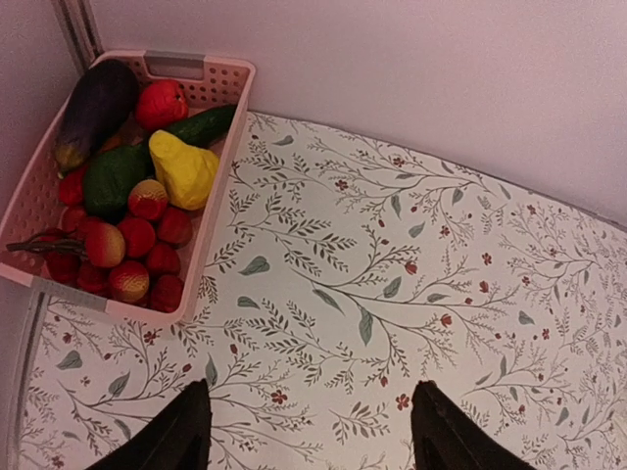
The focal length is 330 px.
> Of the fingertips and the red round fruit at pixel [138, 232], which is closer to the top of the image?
The red round fruit at pixel [138, 232] is closer to the top edge than the fingertips.
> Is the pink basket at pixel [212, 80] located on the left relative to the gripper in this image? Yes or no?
Yes
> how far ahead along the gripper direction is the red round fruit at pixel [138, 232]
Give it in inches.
7.1 in.
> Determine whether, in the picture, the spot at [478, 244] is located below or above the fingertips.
In the picture, the spot at [478, 244] is above the fingertips.
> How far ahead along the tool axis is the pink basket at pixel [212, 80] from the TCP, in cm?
34.1 cm along the approach axis.
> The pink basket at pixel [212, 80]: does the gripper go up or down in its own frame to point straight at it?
You'd move up.
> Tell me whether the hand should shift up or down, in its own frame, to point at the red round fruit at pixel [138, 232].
It's down.
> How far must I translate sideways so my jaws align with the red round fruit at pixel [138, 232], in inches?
Roughly 6.0 in to the left.
